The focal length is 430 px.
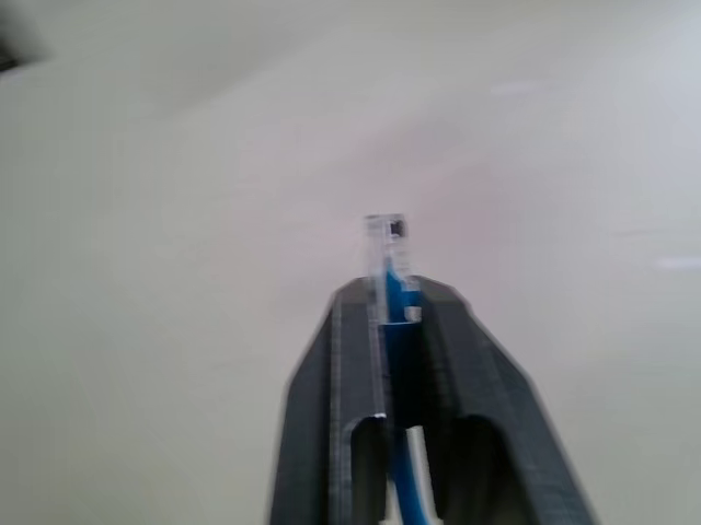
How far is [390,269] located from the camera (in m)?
0.086

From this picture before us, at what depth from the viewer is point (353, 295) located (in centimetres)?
8.1

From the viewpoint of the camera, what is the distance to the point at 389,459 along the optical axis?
0.064 meters

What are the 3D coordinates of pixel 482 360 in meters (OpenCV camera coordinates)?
(0.021, 0.015, 0.066)

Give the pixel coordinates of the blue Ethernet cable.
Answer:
(402,482)

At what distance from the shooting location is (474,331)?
0.071 metres

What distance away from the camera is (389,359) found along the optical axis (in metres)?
0.077

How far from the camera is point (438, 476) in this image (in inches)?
2.60

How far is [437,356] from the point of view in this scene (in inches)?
2.65

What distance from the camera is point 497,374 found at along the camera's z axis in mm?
65

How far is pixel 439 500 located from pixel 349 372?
0.082 feet

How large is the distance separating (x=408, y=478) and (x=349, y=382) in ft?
0.063

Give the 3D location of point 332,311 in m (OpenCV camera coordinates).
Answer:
(-0.002, 0.009, 0.077)
